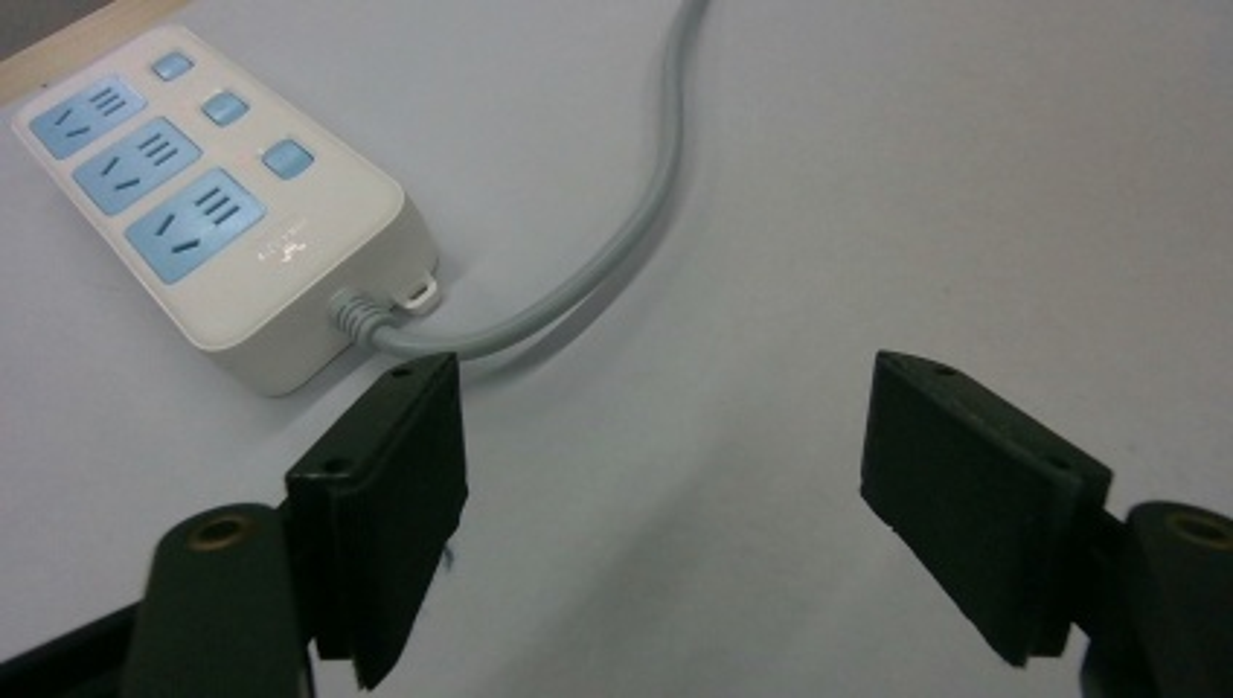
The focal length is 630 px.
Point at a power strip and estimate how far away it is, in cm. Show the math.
Pixel: (251, 219)
Opposite edges: (141, 279), (322, 128)
Size in the image = sqrt((322 - 141)^2 + (279 - 128)^2) = 236 px
Real size: about 6.9 cm
Distance = focal length * real size / size in the image = 630 * 6.9 / 236 = 18.4 cm
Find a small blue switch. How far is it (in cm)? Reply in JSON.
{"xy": [173, 65], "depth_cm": 23.0}
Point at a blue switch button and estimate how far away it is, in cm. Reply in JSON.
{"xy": [283, 158], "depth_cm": 19.6}
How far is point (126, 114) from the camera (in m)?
0.218
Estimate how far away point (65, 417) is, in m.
0.193
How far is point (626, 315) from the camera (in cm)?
18.7
